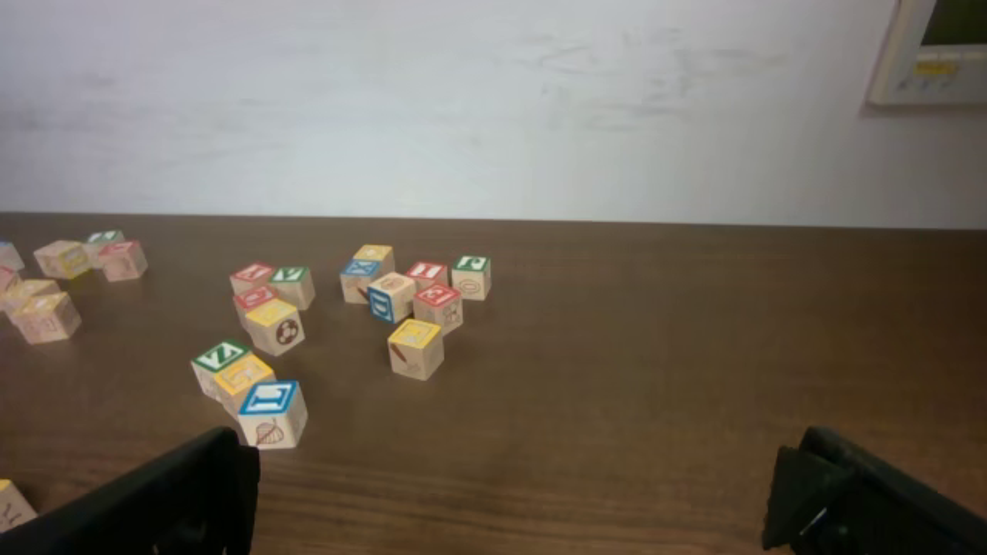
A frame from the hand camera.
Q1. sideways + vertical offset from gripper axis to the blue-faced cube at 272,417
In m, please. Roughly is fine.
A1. left: 0.13, down: 0.13

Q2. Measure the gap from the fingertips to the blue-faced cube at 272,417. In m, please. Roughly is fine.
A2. 0.25

